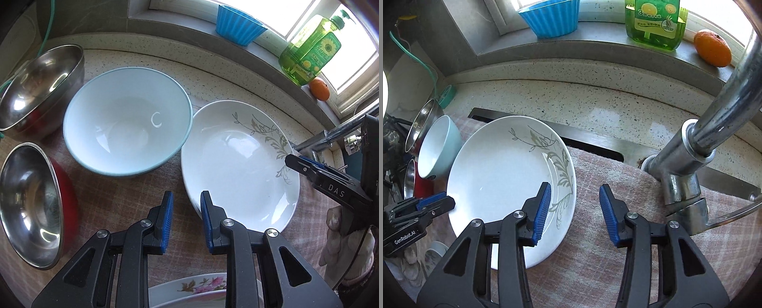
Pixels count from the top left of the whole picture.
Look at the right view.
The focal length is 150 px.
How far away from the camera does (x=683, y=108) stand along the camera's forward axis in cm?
19.0

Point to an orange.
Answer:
(712, 47)

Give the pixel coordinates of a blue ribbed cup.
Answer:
(551, 16)

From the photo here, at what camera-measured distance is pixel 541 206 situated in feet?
0.291

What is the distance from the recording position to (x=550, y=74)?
0.840 feet

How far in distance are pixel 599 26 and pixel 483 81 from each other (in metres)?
0.349

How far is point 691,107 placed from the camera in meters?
0.179

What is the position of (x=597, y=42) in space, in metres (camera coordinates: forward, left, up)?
(0.175, -0.037, 0.161)

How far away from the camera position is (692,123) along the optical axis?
0.079 m

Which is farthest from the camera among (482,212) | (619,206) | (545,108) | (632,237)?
(545,108)

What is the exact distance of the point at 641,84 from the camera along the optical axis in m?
0.197

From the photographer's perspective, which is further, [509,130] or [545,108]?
[545,108]

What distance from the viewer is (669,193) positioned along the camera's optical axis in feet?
0.344

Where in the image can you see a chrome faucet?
[714, 132]

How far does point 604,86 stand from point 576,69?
5.8 centimetres

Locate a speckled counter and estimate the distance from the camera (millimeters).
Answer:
(596, 104), 229 millimeters

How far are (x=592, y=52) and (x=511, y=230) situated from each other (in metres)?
0.243

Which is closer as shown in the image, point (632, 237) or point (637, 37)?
point (632, 237)

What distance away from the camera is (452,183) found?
148 mm

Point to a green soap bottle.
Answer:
(655, 21)

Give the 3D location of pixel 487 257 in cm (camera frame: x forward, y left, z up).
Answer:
(5.4, 4.7, -5.9)

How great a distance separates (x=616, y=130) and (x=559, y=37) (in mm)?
186
